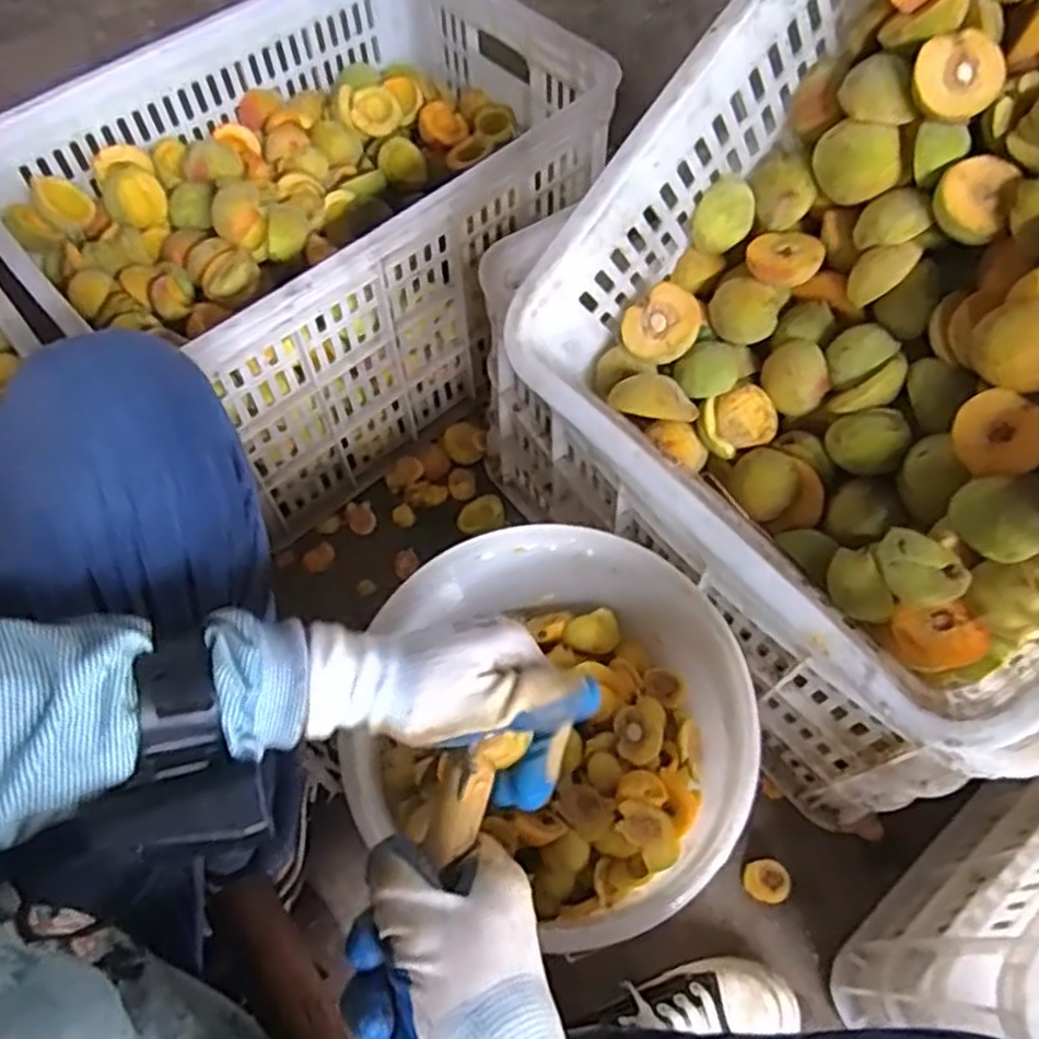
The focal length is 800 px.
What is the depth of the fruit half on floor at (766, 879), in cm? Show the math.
Edges: (741, 882), (792, 882)
Physical span ≈ 4.3 cm
Apparent span = 792 − 741 = 51 px
Depth = focal length × physical span ÷ apparent span = 800 × 4.3 ÷ 51 = 67.5 cm
